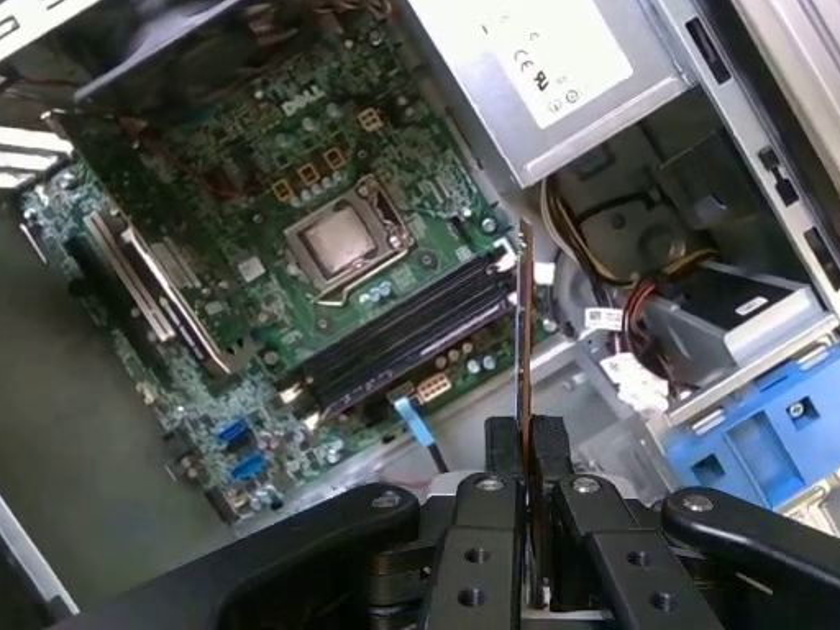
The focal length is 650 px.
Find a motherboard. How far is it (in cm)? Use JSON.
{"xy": [286, 253], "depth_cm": 39.4}
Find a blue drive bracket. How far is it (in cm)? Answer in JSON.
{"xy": [808, 417], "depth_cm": 25.5}
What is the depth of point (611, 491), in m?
0.115
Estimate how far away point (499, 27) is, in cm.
24.9
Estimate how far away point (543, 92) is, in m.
0.251
